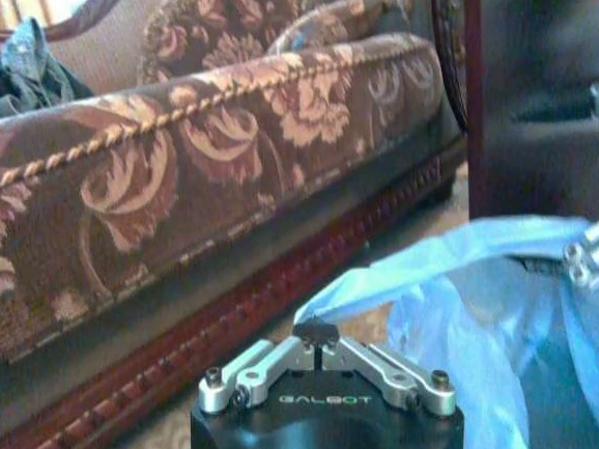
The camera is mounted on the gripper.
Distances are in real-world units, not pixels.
distance from pixel 106,357 to pixel 205,176 is roughly 270 millimetres
Pixel 369,397 and pixel 77,205 sit about 447 millimetres from each other.
Given pixel 106,357 and pixel 363,0, the farther one from the lens is pixel 363,0.
